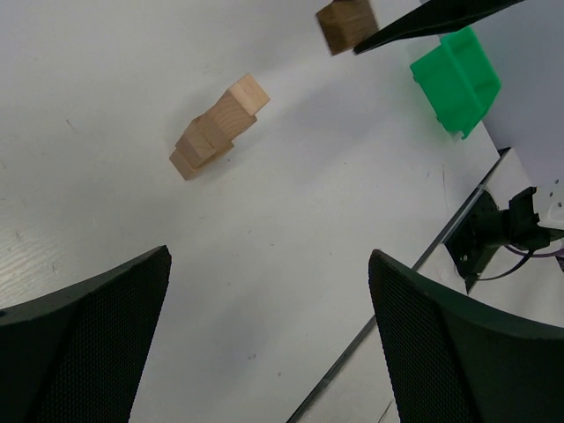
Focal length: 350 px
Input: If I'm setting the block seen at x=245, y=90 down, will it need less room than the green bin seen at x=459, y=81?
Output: Yes.
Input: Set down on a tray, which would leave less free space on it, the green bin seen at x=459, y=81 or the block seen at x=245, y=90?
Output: The green bin.
